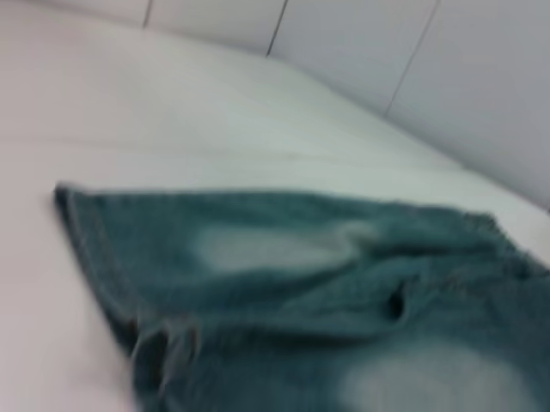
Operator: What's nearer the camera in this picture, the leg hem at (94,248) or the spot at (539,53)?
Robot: Measured from the camera, the closer of the leg hem at (94,248) and the spot at (539,53) is the leg hem at (94,248).
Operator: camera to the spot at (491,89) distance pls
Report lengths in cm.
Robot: The depth of the spot at (491,89) is 100.9 centimetres.
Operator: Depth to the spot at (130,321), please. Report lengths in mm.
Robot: Relative to the camera, the spot at (130,321) sits at a depth of 280 millimetres.
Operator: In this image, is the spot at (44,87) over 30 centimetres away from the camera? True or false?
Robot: true
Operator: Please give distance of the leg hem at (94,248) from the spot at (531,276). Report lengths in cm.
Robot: Taking depth into account, the leg hem at (94,248) and the spot at (531,276) are 41.6 centimetres apart.
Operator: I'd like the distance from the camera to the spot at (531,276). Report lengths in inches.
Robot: The depth of the spot at (531,276) is 20.5 inches.
